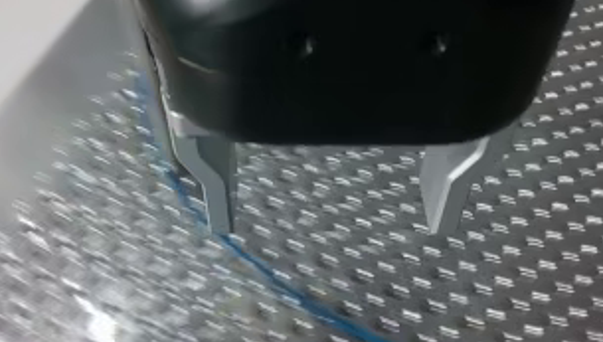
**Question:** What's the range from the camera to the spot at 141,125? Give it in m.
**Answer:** 0.361 m.

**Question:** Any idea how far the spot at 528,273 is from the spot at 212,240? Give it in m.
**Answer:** 0.174 m.

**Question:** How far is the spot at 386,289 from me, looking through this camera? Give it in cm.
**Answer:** 32.0 cm.

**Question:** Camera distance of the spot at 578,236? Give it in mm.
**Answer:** 344 mm.

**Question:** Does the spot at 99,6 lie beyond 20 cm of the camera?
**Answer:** Yes.

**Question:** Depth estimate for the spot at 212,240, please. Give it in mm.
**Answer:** 327 mm.

